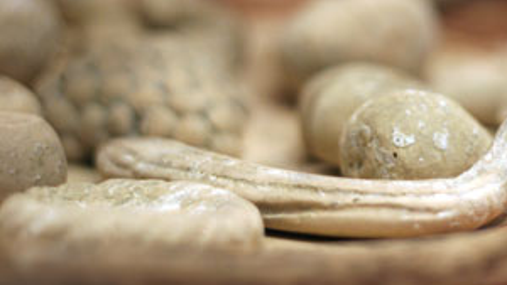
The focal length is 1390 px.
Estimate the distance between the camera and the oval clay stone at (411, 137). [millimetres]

362

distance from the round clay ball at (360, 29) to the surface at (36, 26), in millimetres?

111

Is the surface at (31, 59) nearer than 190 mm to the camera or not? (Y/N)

N

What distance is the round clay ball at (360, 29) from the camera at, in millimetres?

477

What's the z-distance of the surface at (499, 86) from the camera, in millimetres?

447

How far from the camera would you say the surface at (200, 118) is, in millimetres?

412

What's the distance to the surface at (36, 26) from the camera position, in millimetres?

428

